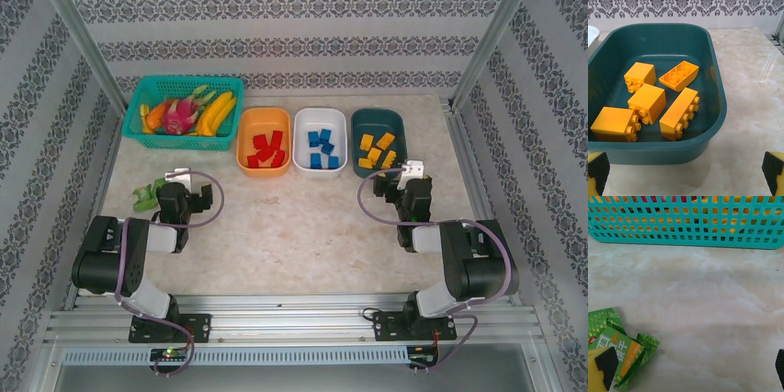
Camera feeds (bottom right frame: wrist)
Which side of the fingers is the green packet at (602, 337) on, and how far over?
left 8.0 centimetres
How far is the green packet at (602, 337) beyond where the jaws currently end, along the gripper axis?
about 3.9 centimetres
